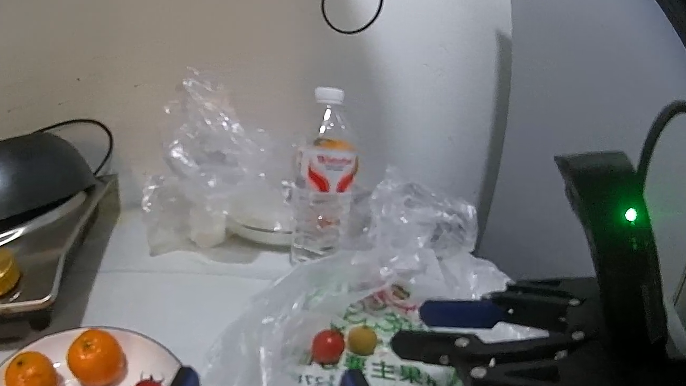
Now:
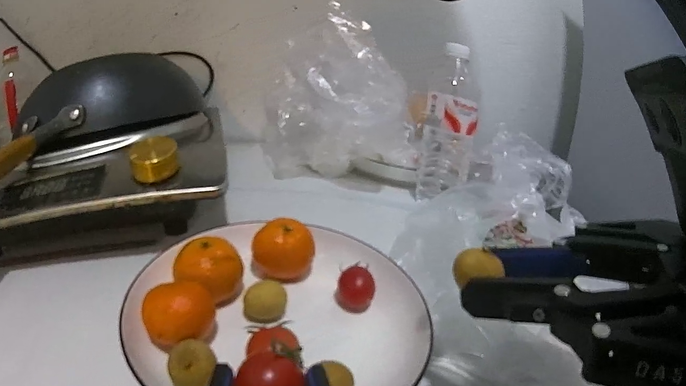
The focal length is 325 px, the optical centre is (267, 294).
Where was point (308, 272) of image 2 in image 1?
[120, 378]
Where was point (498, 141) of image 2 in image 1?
[378, 193]
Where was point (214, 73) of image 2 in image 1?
[113, 139]
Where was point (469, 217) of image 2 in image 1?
[326, 294]
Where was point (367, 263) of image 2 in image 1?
[163, 375]
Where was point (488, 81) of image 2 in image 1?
[408, 114]
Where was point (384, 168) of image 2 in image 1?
[259, 234]
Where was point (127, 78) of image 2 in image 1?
[9, 167]
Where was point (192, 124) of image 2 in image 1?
[69, 208]
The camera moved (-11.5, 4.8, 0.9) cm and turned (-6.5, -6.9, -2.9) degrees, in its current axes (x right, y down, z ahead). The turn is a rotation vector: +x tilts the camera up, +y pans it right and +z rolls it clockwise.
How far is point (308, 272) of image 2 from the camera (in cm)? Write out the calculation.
In image 1: (120, 378)
Lens distortion: too large to triangulate
Estimated depth ≈ 23.6 cm
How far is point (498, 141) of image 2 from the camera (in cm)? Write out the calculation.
In image 1: (378, 193)
Lens distortion: too large to triangulate
Estimated depth ≈ 28.5 cm
